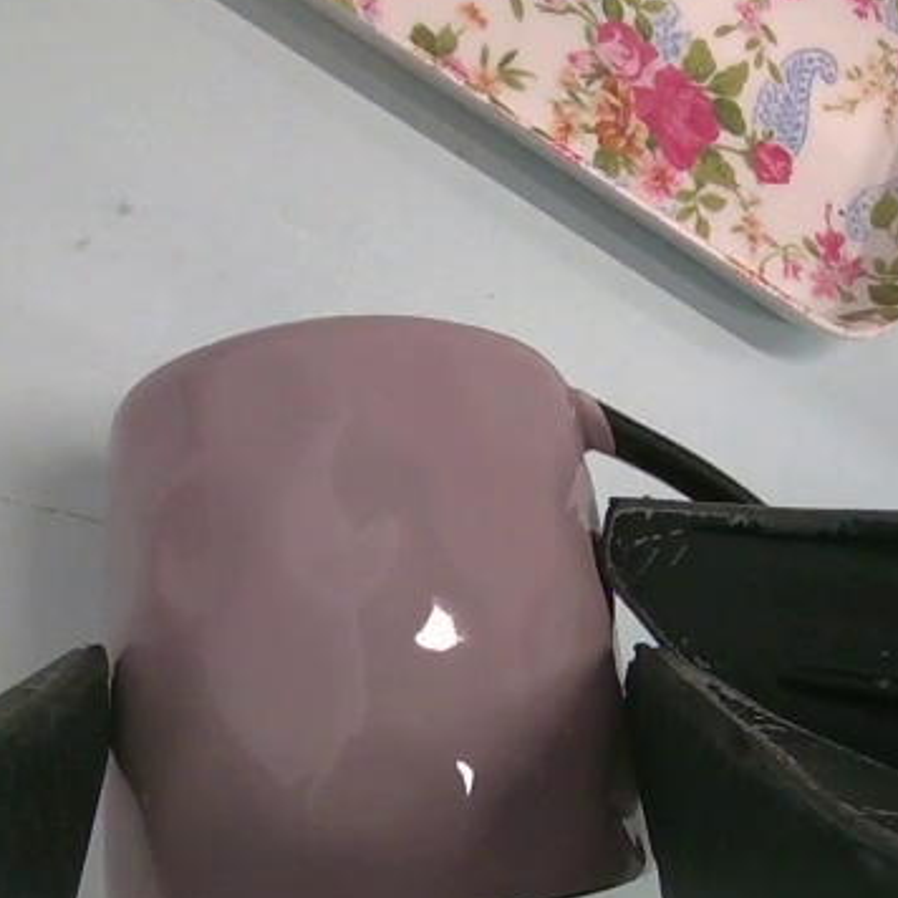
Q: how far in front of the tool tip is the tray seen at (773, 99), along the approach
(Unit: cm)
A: 18.4cm more.
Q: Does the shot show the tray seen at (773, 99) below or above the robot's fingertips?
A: The tray seen at (773, 99) appears above the robot's fingertips in the shot.
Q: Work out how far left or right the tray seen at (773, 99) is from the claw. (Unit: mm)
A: My estimate is 109mm to the right.
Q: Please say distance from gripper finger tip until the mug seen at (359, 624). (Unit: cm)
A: Close to 1.8cm.
